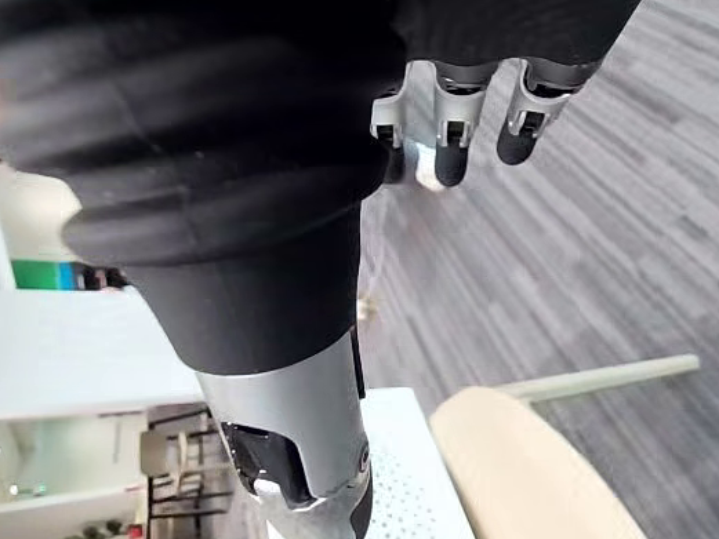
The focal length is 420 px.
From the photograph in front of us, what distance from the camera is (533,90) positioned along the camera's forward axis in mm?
134

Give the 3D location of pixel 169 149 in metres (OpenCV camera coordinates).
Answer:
(-0.021, -0.013, 0.047)

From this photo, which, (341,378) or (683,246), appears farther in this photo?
(683,246)

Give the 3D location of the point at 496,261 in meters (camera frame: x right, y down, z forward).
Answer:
(0.320, -0.019, 0.954)

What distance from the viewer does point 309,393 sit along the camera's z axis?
6.7cm

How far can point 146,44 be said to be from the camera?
0.137 ft

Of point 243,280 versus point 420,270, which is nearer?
point 243,280

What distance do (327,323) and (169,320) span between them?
23 mm

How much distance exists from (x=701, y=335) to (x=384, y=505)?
1.750 feet

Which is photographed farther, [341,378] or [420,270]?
[420,270]

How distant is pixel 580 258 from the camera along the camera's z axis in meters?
0.765

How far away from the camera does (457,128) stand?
16.4cm

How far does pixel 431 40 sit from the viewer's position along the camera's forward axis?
77 millimetres

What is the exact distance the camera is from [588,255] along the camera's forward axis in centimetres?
75.0

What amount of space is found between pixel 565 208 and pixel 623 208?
11.7 cm

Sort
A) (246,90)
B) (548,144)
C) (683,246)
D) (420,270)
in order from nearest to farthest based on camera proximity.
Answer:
1. (246,90)
2. (683,246)
3. (548,144)
4. (420,270)

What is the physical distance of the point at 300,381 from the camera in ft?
0.217

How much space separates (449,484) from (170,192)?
391 mm

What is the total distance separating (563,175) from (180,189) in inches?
35.18

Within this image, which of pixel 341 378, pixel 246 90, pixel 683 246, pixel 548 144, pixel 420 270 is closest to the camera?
pixel 246 90

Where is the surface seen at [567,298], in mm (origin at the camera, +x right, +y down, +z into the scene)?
(402, 56, 780)

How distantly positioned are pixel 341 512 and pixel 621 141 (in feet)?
2.710

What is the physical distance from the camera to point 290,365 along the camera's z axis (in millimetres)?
64
